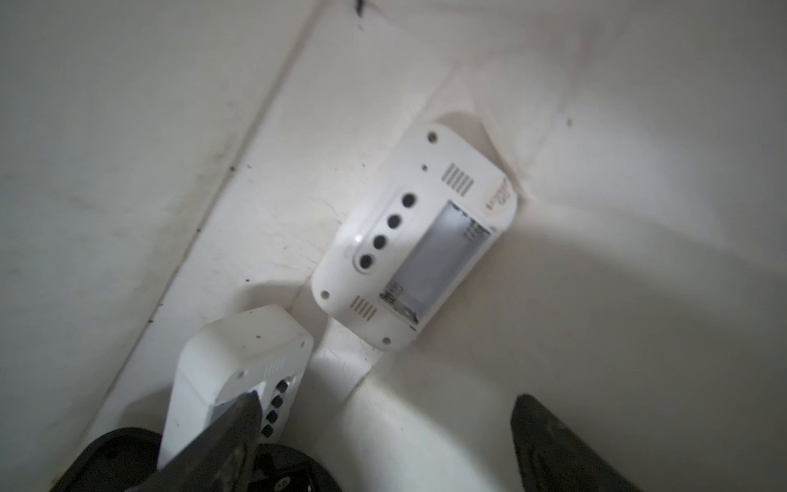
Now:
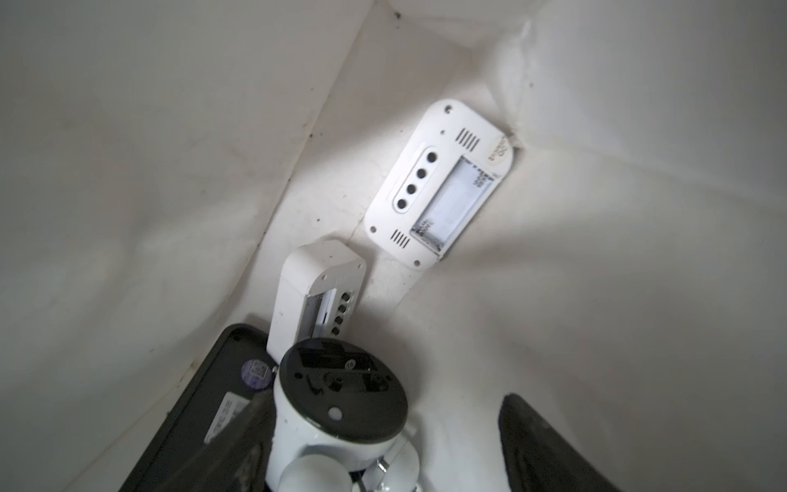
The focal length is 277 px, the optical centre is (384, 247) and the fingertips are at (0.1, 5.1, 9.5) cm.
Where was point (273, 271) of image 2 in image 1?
[170, 353]
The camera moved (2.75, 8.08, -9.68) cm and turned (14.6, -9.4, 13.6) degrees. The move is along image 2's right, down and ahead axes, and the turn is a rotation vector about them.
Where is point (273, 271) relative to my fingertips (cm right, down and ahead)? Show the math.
In image 1: (170, 353)
Lens distortion: small
Corrected for the turn = (170, 353) rotated by (-14.6, 9.4, -13.6) degrees = (247, 475)
Shift in y = 475 - 271 = 204 px
Pixels from centre = 475 - 247 = 228 px
Depth = (focal length * move down - pixels from centre * move ahead) / shift = (277 * 8.08 - 228 * (-9.68)) / 204 = (2238.16 - (-2207.04)) / 204 = 4445.2 / 204 = 21.8 cm
Right of the camera = (x - centre x) * depth / focal length = (273 - 384) * 21.8 / 277 = -8.7 cm
Down from the camera = (y - centre y) * depth / focal length = (271 - 247) * 21.8 / 277 = 1.9 cm
From the fingertips = (right, down, depth) - fingertips = (-8.7, 1.9, 21.8) - (0.1, 5.1, 9.5) = (-8.8, -3.2, 12.3) cm
Between the fingers? no
